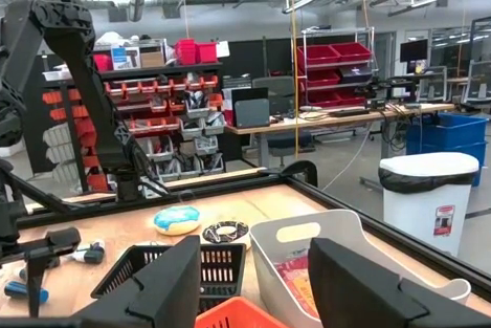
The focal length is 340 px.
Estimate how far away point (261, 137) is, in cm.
252.9
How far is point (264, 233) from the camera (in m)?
0.39
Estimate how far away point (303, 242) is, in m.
0.41
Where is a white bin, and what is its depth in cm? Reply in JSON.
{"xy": [424, 179], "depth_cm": 154.9}
